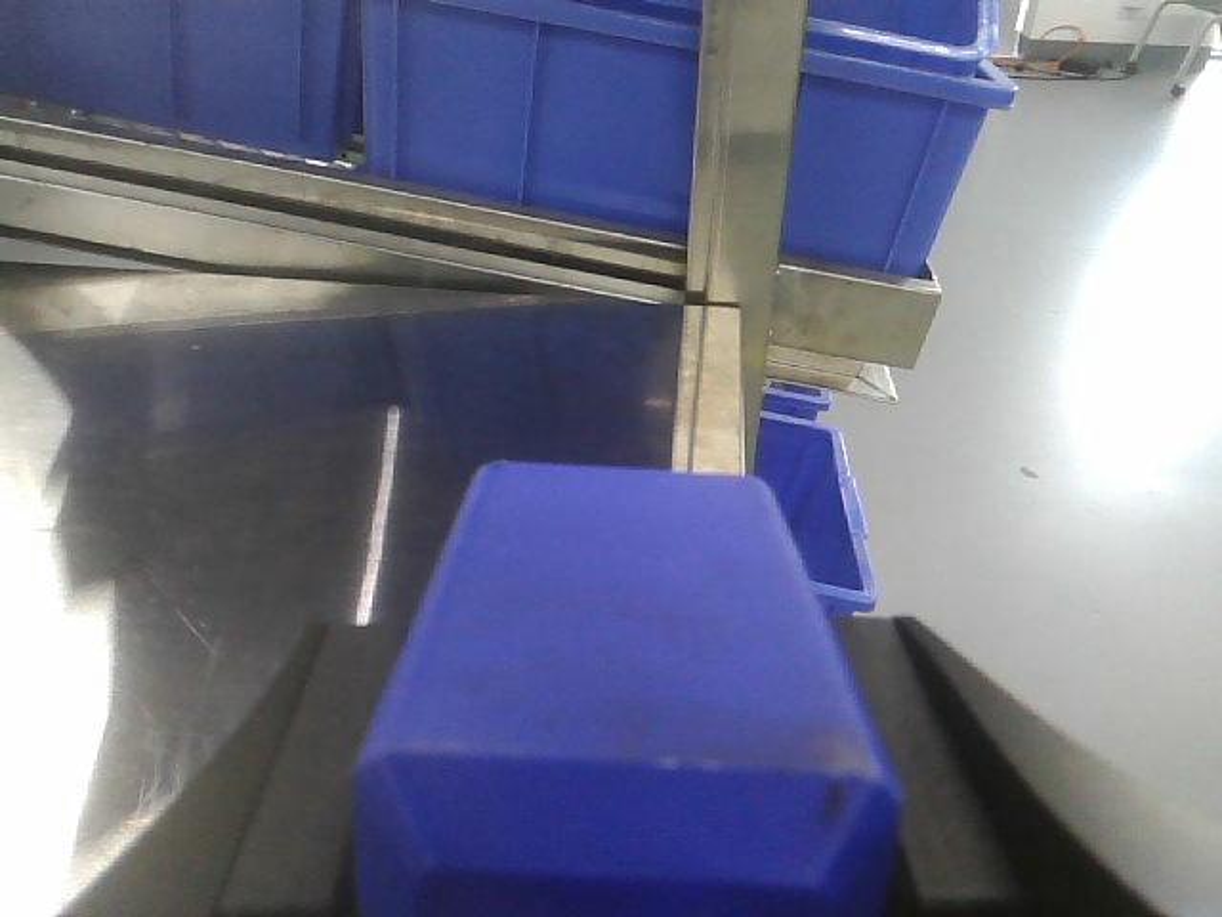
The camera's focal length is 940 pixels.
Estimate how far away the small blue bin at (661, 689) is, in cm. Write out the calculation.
Physical size ≈ 3.9 cm
Endpoints: (386, 689), (854, 689)
Apparent size = 854 − 386 = 468 px
Depth = focal length × physical size / apparent size = 940 × 3.9 / 468 = 7.8 cm
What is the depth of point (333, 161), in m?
0.788
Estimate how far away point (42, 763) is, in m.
0.338
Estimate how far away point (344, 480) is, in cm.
48.5
